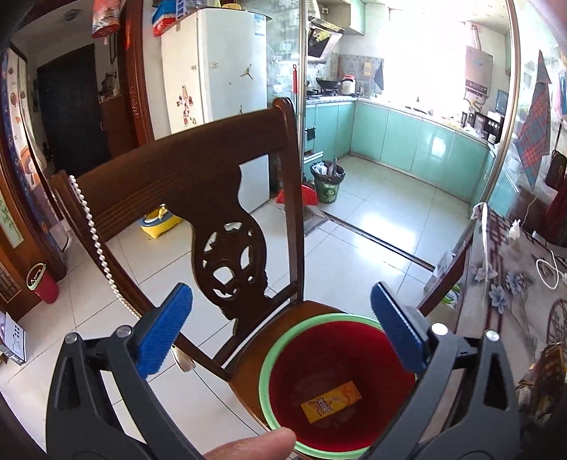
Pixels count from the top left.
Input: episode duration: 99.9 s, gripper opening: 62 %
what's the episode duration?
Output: The episode duration is 99.9 s.
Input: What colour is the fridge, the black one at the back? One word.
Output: White
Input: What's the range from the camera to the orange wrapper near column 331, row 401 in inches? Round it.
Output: 14 inches.
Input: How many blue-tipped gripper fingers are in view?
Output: There are two blue-tipped gripper fingers in view.
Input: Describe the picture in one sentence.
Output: A gripper is held over a basin on a carved wooden chair, next to a cloth-covered table, with a tiled floor and a kitchen behind.
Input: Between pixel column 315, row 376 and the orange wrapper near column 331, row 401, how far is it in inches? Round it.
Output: 3 inches.
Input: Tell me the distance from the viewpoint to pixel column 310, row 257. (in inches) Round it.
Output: 53 inches.
